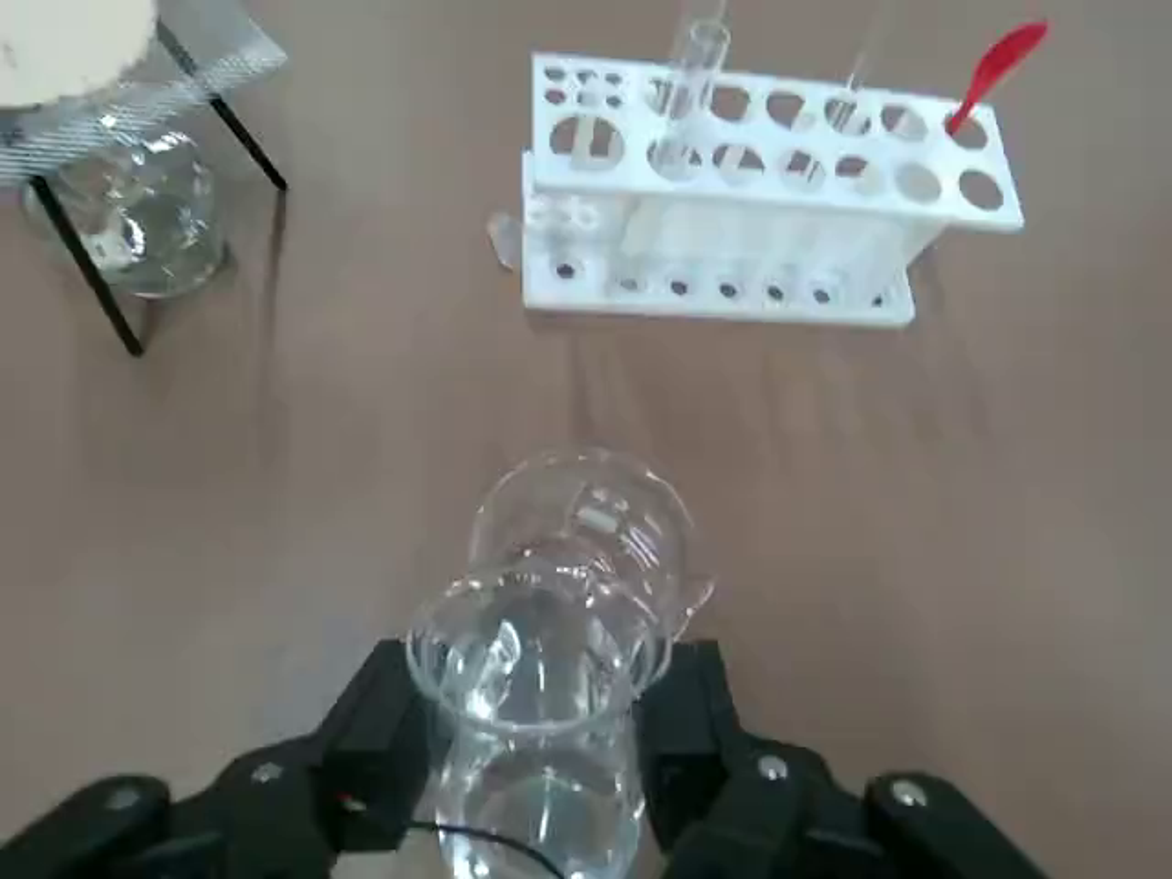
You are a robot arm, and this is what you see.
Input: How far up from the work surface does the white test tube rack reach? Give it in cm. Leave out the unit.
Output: 9.9
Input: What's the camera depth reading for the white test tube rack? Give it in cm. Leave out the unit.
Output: 29.9
